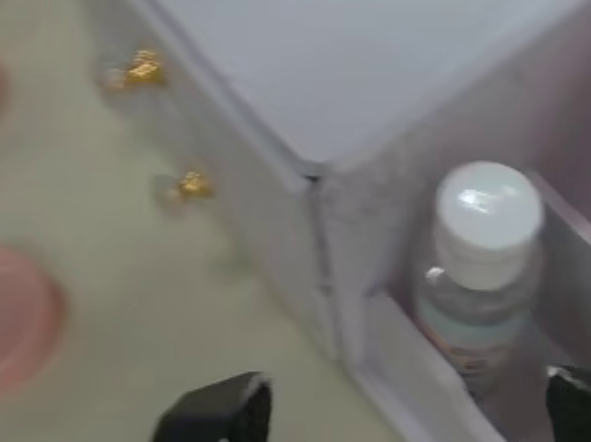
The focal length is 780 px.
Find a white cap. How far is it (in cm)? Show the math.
Position in the image: (488, 225)
Edge pixels: (489, 163), (489, 288)
Size in the image = 288 - 163 = 125 px
Actual size ~ 2.9 cm
Distance from the camera = focal length * actual size / size in the image = 780 * 2.9 / 125 = 18.1 cm
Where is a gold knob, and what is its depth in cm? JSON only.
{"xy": [143, 73], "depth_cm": 21.9}
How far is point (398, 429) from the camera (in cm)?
26.2
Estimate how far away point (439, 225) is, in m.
0.18
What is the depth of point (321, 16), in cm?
19.3
